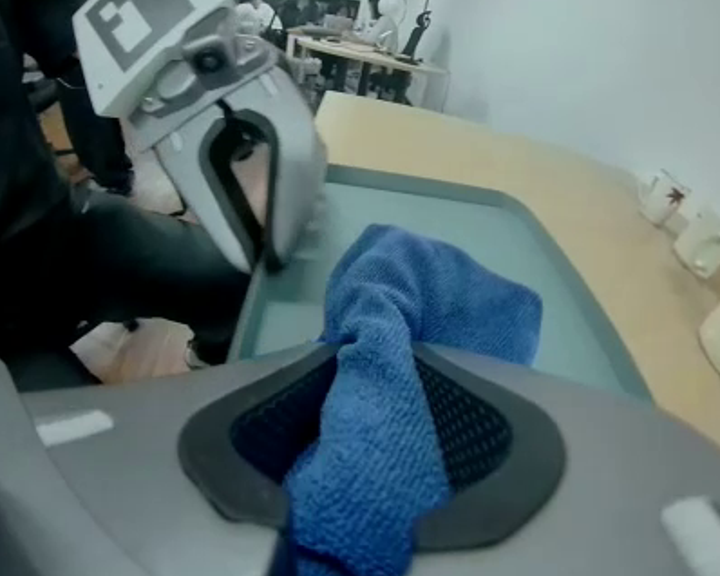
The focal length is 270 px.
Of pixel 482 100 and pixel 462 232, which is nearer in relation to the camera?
pixel 462 232

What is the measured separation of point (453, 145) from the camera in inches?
14.18

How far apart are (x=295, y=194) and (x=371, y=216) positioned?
92 mm

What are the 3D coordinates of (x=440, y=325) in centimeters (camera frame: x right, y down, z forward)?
(3.6, 1.8, 12.3)

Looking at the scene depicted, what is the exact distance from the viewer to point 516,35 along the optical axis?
1041 mm

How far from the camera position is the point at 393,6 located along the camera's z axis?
3.540 ft

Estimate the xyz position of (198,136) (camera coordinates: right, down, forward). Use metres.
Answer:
(-0.095, -0.080, 0.127)

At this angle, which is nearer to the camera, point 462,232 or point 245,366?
point 245,366

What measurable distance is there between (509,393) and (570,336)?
0.487 ft

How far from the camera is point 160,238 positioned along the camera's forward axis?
363mm

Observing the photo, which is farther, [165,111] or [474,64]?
[474,64]

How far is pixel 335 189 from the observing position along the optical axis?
0.233 m

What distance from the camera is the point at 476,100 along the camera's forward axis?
1577mm

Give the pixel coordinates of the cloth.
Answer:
[371, 453]

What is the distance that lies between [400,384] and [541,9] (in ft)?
6.321

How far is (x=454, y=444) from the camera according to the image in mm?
86

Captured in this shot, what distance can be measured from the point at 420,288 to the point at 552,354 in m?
0.114

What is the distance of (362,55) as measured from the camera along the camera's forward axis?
43.21 inches

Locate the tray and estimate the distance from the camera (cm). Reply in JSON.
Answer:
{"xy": [574, 290], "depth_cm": 20.2}
